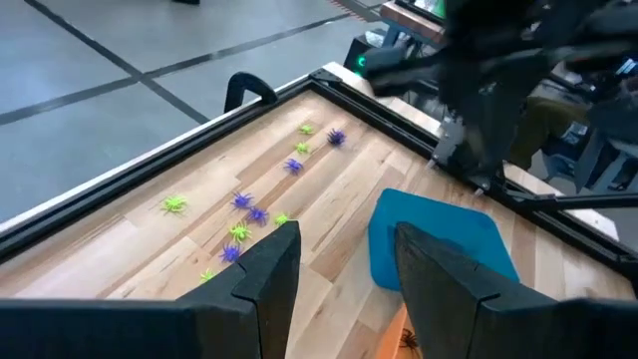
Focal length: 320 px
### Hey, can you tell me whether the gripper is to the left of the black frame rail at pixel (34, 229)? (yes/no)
no

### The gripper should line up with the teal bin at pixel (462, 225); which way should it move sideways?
right

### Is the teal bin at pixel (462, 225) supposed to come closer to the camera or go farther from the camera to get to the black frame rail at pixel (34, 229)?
closer

